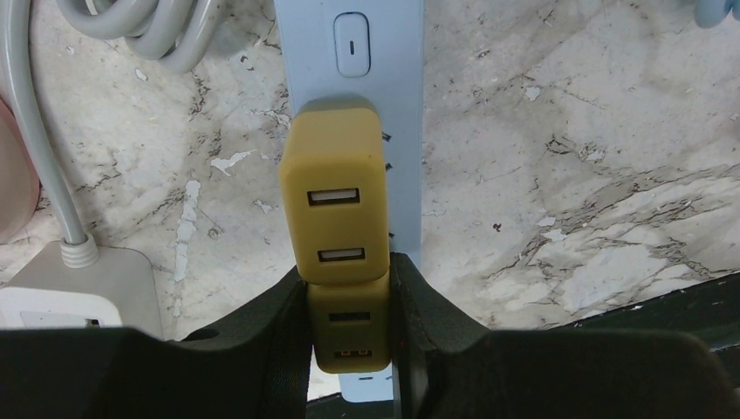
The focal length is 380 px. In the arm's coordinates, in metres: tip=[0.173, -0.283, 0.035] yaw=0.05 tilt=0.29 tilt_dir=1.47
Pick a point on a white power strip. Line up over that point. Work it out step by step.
White power strip: at (99, 296)
Going straight down, the gripper lands at: (355, 261)
Error right in the picture: about -0.110 m
Error up in the picture: about -0.022 m
Picture right, in the arm's axes = (cos(yaw), sin(yaw)) = (cos(0.05), sin(0.05)) = (0.999, 0.050)
Picture up, in the arm's axes = (-sin(yaw), cos(yaw)) = (-0.050, 0.999)
Move = error right * picture right + error up * picture up = -0.110 * (0.999, 0.050) + (-0.022) * (-0.050, 0.999) = (-0.109, -0.027) m
Target = tip + move = (0.173, -0.283) + (-0.109, -0.027) = (0.064, -0.310) m
Distance to move = sqrt((-0.109)^2 + (-0.027)^2) = 0.112 m
Lined up before moving (within 0.02 m)? 0.112 >= 0.02, so no
